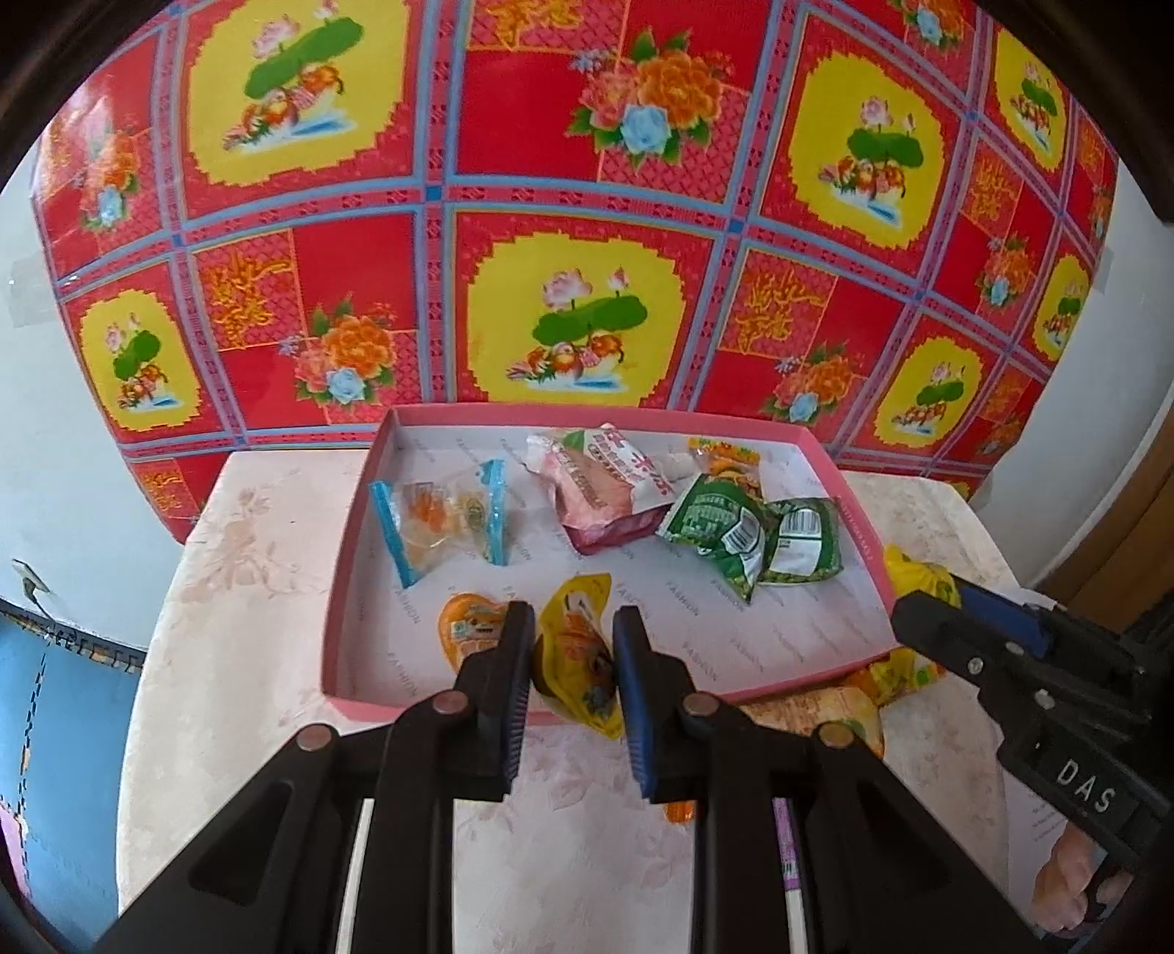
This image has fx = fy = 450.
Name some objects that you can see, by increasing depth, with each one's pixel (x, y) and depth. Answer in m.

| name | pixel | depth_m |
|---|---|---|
| orange snack packet | [468, 624] | 0.175 |
| clear blue candy wrapper | [421, 522] | 0.194 |
| green snack packet | [728, 526] | 0.206 |
| pink snack package | [605, 492] | 0.216 |
| green snack packet | [806, 549] | 0.218 |

